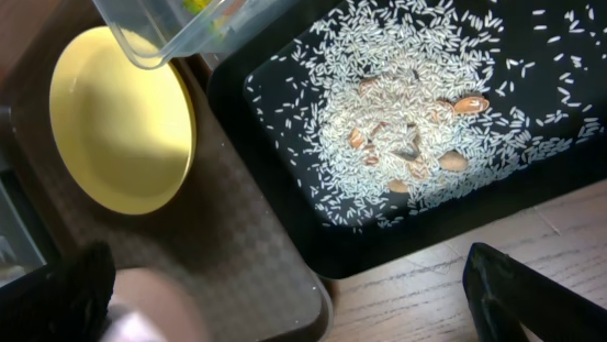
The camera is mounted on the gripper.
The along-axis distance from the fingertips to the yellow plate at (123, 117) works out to two hundred sixty-nine millimetres.
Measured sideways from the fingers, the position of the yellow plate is one hundred sixty-seven millimetres left.
